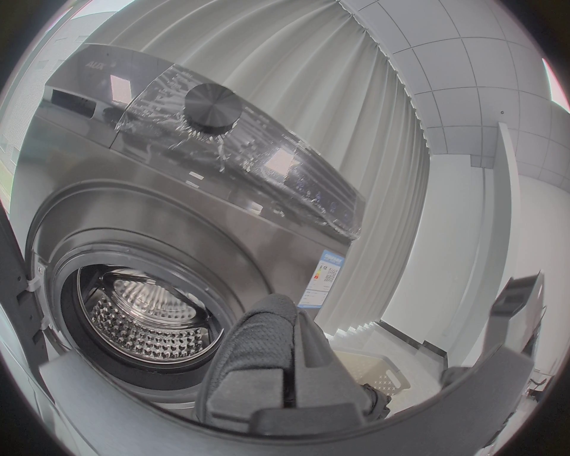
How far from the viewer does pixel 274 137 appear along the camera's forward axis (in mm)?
171

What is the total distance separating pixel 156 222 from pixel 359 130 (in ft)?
3.77

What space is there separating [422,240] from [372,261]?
1.26 m

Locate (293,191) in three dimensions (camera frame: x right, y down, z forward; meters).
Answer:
(0.011, -0.045, 0.187)

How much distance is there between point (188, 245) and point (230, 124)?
0.449ft

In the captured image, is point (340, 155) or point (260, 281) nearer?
point (260, 281)

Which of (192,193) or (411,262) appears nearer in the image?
(192,193)

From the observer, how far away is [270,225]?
0.19m

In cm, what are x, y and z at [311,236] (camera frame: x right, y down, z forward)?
(3.9, 1.2, 22.3)

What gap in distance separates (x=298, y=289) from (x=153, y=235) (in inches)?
8.32

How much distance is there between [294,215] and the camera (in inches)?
7.83

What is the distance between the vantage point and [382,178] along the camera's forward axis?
1005mm

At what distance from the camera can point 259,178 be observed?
0.533ft

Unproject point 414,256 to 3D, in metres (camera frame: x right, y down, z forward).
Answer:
(1.774, 0.379, 1.701)

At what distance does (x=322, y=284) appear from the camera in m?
0.26

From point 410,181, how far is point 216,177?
185.3 cm

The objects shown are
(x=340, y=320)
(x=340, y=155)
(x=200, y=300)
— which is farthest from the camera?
(x=340, y=320)

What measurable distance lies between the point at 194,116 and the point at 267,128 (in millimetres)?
84

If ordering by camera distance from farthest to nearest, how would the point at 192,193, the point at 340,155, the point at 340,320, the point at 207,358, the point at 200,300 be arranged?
the point at 340,320 → the point at 340,155 → the point at 207,358 → the point at 200,300 → the point at 192,193

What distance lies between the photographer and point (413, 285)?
1.62m

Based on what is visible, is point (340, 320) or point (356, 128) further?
point (340, 320)

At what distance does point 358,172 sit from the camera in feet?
2.84

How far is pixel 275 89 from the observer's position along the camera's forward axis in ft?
1.83
